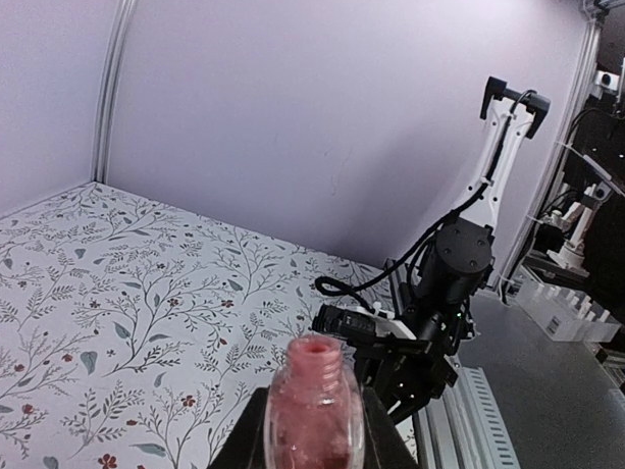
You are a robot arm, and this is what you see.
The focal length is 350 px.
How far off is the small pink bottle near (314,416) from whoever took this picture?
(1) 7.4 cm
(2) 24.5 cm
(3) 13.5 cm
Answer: 1
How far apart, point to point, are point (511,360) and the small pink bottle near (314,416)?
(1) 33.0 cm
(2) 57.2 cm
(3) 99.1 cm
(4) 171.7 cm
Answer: 2
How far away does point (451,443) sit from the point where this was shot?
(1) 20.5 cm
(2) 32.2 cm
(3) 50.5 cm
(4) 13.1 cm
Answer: 2
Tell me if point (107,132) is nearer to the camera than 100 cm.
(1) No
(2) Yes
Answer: 2
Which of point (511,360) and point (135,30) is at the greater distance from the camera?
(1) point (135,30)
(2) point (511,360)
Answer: 1
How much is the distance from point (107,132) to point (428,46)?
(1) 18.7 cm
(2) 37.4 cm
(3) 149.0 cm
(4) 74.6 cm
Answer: 4
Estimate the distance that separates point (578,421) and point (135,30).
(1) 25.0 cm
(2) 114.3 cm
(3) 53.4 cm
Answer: 2
